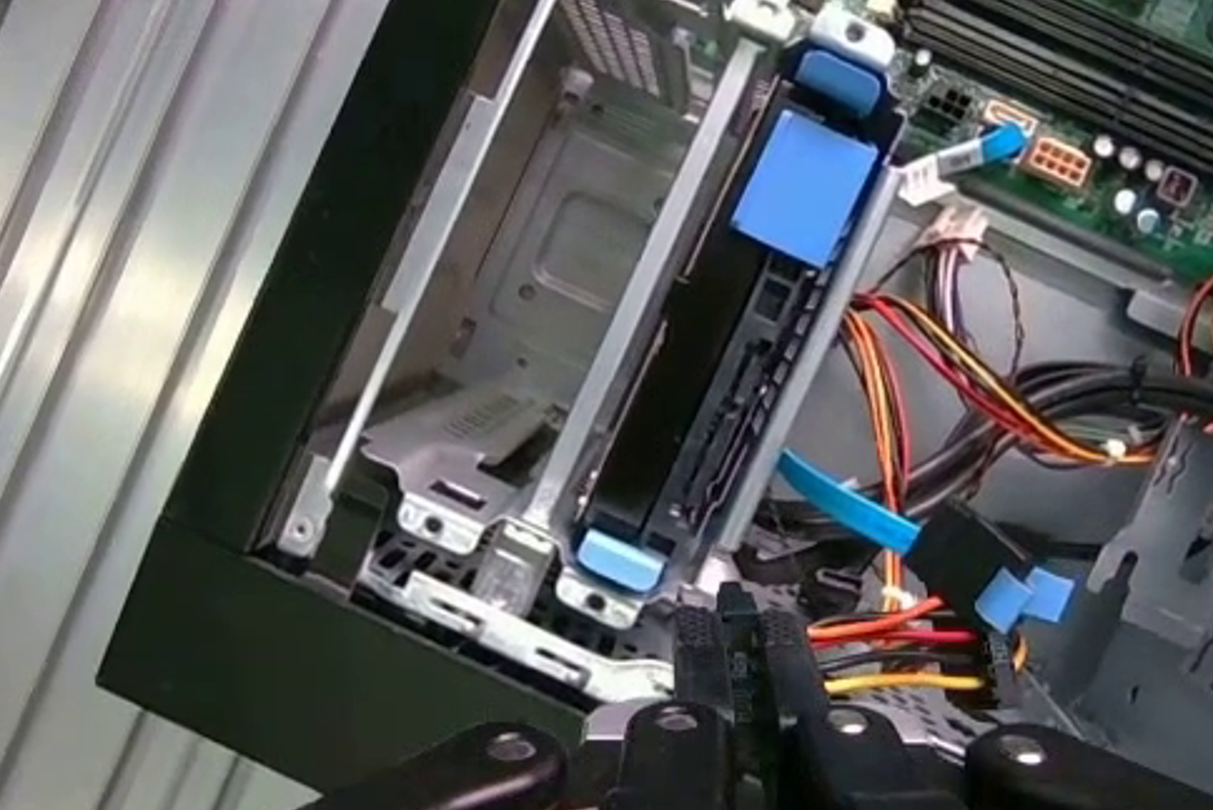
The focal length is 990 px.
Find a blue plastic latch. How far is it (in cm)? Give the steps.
Position in the image: (612, 560)
Edge pixels: (580, 546), (657, 578)
Span in pixels = sqrt((657 - 580)^2 + (578 - 546)^2) = 83 px
True span ≈ 1.6 cm
Depth = focal length * true span / span in pixels = 990 * 1.6 / 83 = 19.1 cm
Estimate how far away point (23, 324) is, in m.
0.368
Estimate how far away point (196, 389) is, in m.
0.366
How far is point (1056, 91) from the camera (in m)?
0.332
